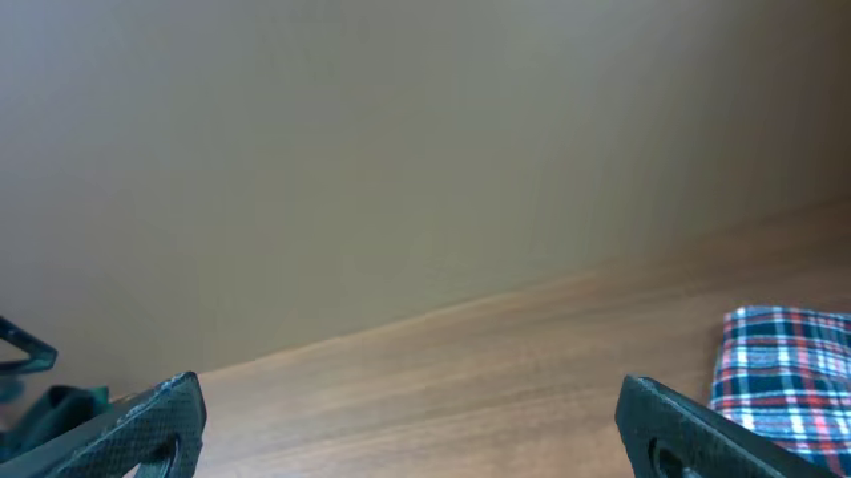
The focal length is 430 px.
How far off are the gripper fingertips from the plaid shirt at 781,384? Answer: I'd put it at 34.9 cm.
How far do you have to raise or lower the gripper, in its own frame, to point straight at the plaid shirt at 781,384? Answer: It's 15.6 cm down.
